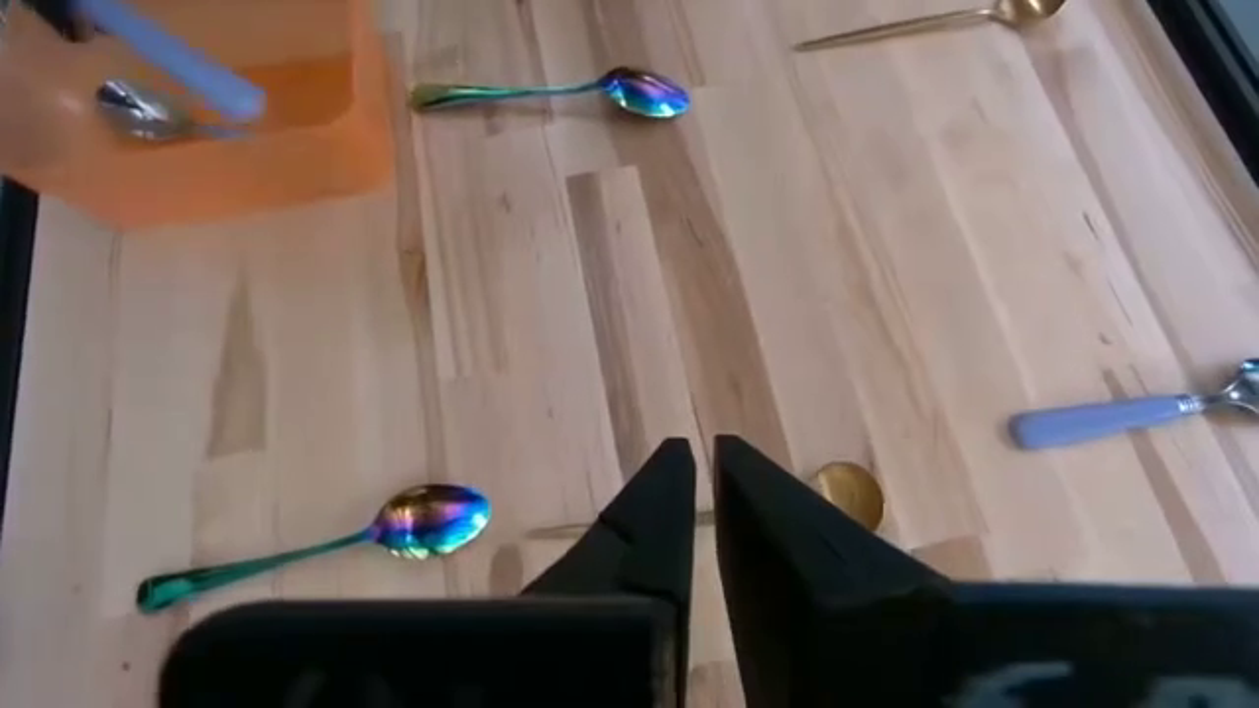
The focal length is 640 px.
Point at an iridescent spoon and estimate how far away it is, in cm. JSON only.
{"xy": [435, 518], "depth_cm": 31.4}
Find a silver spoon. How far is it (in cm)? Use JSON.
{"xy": [1059, 425], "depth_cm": 33.2}
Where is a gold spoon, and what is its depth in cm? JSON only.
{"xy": [846, 482], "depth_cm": 31.4}
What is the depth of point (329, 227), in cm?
37.8
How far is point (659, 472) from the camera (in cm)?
8.9
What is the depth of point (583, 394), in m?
0.345
